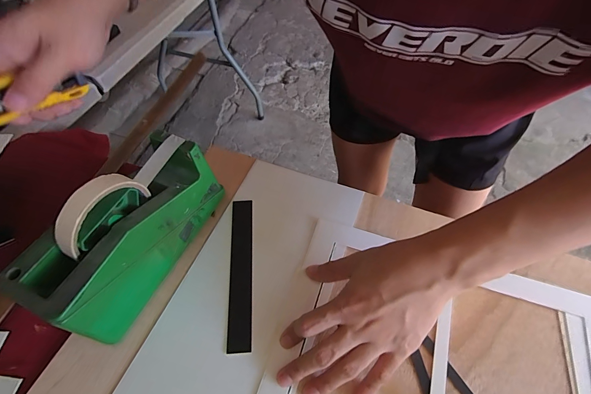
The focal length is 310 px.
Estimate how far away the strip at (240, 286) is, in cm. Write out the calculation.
Endpoints: (242, 201), (238, 353)
True size ~ 16.9 cm
Apparent size = sqrt((242 - 238)**2 + (353 - 201)**2) = 152 px
Depth = focal length * true size / apparent size = 310 * 16.9 / 152 = 34.5 cm
